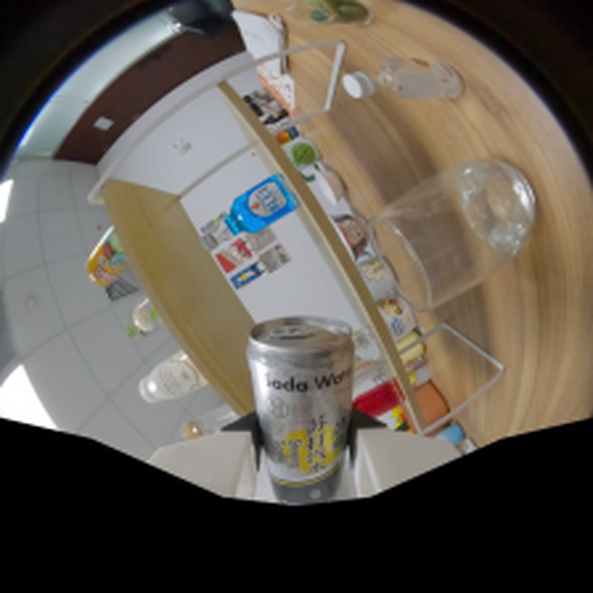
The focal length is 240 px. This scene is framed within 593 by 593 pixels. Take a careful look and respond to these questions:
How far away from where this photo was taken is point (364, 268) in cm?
58.6

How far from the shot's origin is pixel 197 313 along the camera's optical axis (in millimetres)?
251

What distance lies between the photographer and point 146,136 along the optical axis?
165.3 cm

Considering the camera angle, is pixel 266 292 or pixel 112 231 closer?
pixel 112 231

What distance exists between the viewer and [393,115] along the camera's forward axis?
184 mm

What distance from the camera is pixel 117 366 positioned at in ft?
4.334

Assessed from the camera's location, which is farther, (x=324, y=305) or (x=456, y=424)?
(x=324, y=305)

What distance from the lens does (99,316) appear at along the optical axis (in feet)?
4.436

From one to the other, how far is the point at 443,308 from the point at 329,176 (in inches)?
16.22

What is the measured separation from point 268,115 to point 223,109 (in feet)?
6.033

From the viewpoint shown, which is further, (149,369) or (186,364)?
(149,369)

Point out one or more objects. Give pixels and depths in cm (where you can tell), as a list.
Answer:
- wooden table [438, 146]: 16.0 cm
- blue bottle [266, 205]: 18.5 cm
- white cap [356, 86]
- soda water can [303, 403]
- white tiled floor [54, 266]
- clear glass [456, 239]

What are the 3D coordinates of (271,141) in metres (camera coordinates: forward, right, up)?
(0.157, -0.021, 0.128)

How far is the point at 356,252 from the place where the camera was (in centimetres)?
56.0

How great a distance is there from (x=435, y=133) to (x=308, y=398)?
0.248 m

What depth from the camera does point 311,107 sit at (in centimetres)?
36.0

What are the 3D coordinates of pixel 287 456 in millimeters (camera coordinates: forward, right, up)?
(100, -5, -83)

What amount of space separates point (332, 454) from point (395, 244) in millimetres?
135
